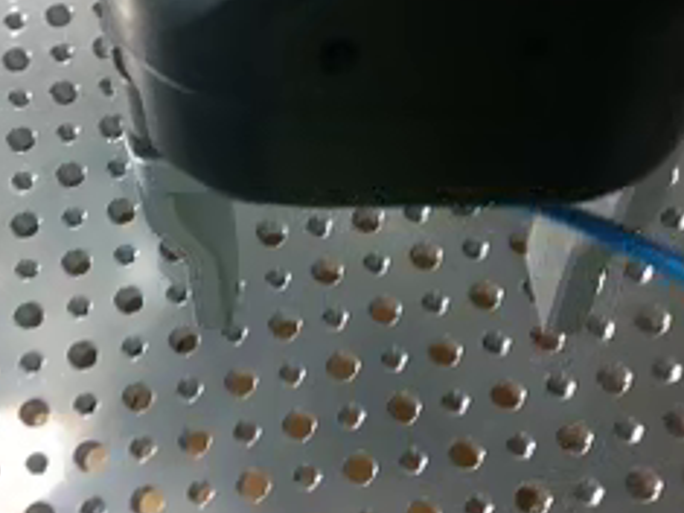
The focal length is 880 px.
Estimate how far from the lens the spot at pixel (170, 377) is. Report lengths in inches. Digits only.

9.4

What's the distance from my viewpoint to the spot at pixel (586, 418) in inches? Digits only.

9.1

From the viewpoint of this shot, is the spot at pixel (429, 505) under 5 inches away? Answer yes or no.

No.

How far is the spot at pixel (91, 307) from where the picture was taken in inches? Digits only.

9.7

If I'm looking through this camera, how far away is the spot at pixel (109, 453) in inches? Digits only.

9.1

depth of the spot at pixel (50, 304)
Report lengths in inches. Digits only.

9.7

